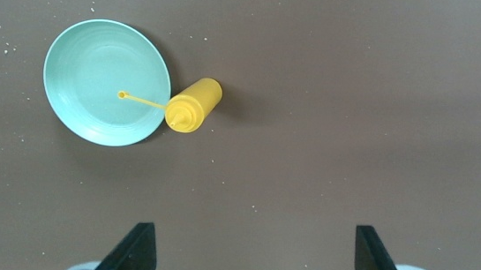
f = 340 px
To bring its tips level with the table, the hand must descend 39.2 cm.
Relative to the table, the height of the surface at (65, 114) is 2.1 cm.
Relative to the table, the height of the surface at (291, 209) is 0.0 cm.
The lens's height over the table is 53.7 cm.
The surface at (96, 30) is 1.7 cm above the table.
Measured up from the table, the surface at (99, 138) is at 2.0 cm.
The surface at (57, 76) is 1.7 cm above the table.
